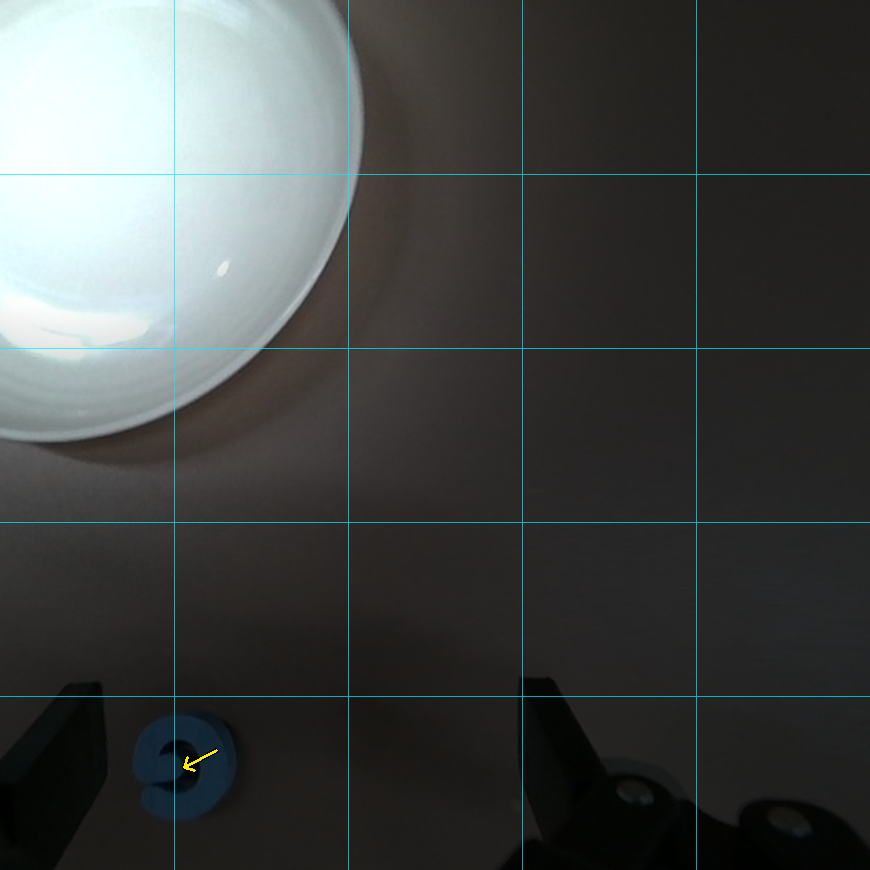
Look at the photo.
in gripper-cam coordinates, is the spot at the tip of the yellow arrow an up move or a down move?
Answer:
down
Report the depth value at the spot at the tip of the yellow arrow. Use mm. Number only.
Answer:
223
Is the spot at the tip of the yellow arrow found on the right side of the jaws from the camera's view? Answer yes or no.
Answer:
no
